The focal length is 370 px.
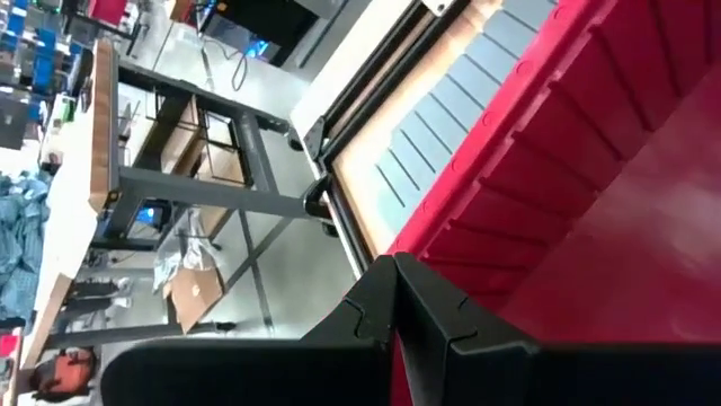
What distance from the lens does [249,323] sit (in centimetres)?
219.2

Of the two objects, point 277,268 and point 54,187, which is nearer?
point 54,187

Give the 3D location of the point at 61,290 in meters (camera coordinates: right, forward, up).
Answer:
(-1.012, 1.211, -0.283)

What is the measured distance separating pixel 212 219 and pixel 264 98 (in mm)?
1115

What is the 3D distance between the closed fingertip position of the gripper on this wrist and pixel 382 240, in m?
0.416

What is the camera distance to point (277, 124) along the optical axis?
1918 millimetres

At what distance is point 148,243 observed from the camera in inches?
89.21

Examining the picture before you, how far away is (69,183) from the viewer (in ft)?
3.896

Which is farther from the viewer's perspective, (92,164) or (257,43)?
(257,43)

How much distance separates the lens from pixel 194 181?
4.039ft

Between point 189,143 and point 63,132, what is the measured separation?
448 millimetres

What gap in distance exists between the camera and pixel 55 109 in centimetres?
147.6

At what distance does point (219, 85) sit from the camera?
3076mm

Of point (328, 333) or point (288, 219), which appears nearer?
point (328, 333)

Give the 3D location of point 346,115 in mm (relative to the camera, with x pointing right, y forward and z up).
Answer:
(-27, 604, 149)

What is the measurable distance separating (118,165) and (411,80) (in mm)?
972

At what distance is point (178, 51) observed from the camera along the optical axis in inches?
147.71

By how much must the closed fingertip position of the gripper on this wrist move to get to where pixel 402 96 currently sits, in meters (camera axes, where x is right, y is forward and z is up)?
(0.048, 0.425, 0.179)

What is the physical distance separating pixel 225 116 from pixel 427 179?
147.3cm

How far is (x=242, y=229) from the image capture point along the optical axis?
7.925 ft

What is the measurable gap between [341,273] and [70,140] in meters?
1.164

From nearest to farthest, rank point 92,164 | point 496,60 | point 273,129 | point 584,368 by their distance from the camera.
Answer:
point 584,368 < point 496,60 < point 92,164 < point 273,129

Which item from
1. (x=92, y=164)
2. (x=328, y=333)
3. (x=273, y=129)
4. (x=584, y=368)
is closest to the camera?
(x=584, y=368)

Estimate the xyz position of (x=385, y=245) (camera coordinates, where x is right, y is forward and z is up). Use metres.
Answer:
(0.032, 0.517, -0.055)

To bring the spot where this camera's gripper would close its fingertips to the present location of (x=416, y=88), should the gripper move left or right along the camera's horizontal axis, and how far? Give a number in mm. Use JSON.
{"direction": "right", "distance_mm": 66}

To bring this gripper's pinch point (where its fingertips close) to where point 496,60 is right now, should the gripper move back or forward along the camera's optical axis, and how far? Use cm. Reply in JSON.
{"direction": "forward", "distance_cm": 32.0}

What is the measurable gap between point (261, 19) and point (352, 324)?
240.5cm
